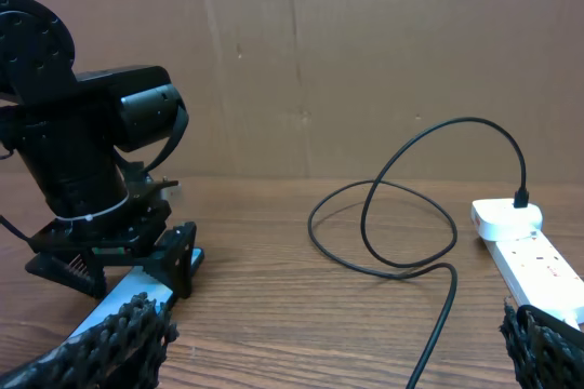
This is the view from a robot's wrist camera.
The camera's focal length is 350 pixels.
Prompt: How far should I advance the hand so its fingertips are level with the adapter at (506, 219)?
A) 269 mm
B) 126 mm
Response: A

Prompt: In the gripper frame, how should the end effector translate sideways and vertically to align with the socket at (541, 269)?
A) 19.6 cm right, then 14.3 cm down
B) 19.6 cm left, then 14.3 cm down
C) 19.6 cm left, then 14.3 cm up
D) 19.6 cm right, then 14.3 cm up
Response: A

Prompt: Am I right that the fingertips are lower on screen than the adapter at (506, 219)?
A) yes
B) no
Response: A

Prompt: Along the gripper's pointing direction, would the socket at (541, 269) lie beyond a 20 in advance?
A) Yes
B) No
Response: B

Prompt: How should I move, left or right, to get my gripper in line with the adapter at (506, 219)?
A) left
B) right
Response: B

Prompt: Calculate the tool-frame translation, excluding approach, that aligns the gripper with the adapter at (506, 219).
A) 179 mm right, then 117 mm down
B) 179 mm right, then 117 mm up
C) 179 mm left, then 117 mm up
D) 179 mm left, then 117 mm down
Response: A

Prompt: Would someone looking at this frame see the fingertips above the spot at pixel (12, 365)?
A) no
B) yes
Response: B

